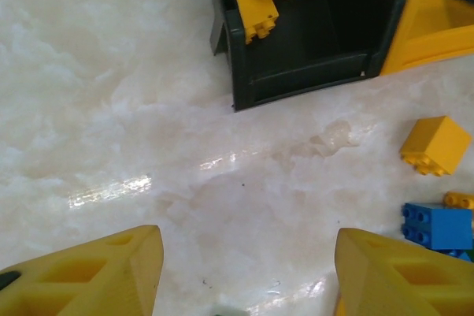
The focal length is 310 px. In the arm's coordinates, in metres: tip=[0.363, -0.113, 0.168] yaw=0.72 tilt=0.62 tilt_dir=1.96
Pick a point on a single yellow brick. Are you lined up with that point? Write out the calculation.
Single yellow brick: at (435, 144)
Spot straight below the gripper: (204, 197)
Offset right in the image ≈ 0.184 m
Offset up in the image ≈ 0.042 m
Image right, in the arm's axes = (cos(yaw), sin(yaw)) = (cos(0.72), sin(0.72)) = (0.752, 0.659)
Image up, in the arm's axes = (-sin(yaw), cos(yaw)) = (-0.659, 0.752)
Move = offset right × image right + offset up × image up = 0.184 × (0.752, 0.659) + 0.042 × (-0.659, 0.752) = (0.111, 0.153) m
Goal = tip + move = (0.363, -0.113) + (0.111, 0.153) = (0.474, 0.040) m
Distance to move = √(0.111² + 0.153²) = 0.189 m
Lined up (within 0.02 m)? 0.189 ≥ 0.02, so no
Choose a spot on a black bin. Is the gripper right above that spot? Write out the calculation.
Black bin: at (307, 76)
Spot straight below the gripper: (204, 197)
Offset right in the image ≈ 0.068 m
Offset up in the image ≈ 0.089 m
Image right, in the arm's axes = (cos(yaw), sin(yaw)) = (cos(0.72), sin(0.72)) = (0.752, 0.659)
Image up, in the arm's axes = (-sin(yaw), cos(yaw)) = (-0.659, 0.752)
Move = offset right × image right + offset up × image up = 0.068 × (0.752, 0.659) + 0.089 × (-0.659, 0.752) = (-0.008, 0.112) m
Goal = tip + move = (0.363, -0.113) + (-0.008, 0.112) = (0.355, -0.001) m
Distance to move = √((-0.008)² + 0.112²) = 0.112 m
Lined up (within 0.02 m)? 0.112 ≥ 0.02, so no
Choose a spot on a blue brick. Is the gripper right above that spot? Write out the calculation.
Blue brick: at (441, 225)
Spot straight below the gripper: (204, 197)
Offset right in the image ≈ 0.186 m
Offset up in the image ≈ -0.022 m
Image right, in the arm's axes = (cos(yaw), sin(yaw)) = (cos(0.72), sin(0.72)) = (0.752, 0.659)
Image up, in the arm's axes = (-sin(yaw), cos(yaw)) = (-0.659, 0.752)
Move = offset right × image right + offset up × image up = 0.186 × (0.752, 0.659) + (-0.022) × (-0.659, 0.752) = (0.154, 0.106) m
Goal = tip + move = (0.363, -0.113) + (0.154, 0.106) = (0.517, -0.007) m
Distance to move = √(0.154² + 0.106²) = 0.187 m
Lined up (within 0.02 m)? 0.187 ≥ 0.02, so no
